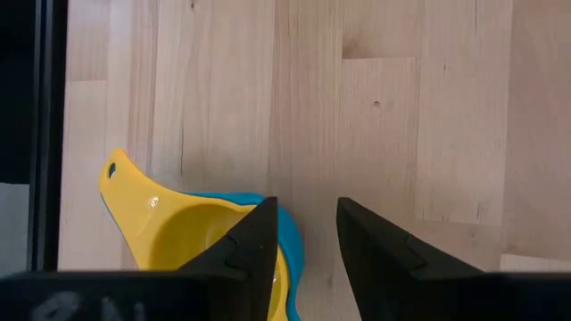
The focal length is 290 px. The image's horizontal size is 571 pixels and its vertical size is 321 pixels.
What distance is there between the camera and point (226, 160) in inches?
8.10

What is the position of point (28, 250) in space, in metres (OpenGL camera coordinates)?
(-0.220, -0.077, -0.245)

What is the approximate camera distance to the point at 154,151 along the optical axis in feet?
0.722

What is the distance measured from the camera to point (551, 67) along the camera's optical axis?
0.520 feet

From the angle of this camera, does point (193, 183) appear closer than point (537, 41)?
No

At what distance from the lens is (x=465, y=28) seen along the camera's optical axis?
0.555 feet

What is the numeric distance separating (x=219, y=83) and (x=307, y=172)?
90 millimetres

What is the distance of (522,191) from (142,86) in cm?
26.3

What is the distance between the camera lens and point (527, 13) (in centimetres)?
16.2

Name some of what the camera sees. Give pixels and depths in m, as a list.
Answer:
- yellow cup (193, 236): 0.169 m
- light blue cup (290, 241): 0.167 m

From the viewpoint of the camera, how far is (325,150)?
18.9cm

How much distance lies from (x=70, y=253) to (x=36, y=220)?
42mm

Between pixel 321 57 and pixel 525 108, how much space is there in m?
0.121

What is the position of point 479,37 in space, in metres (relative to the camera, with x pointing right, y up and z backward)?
(0.112, 0.071, -0.167)

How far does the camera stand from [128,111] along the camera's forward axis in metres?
0.226

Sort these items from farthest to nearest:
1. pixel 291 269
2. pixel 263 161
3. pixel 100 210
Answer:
pixel 100 210
pixel 263 161
pixel 291 269

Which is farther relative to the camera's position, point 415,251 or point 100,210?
point 100,210

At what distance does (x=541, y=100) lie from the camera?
0.159 meters
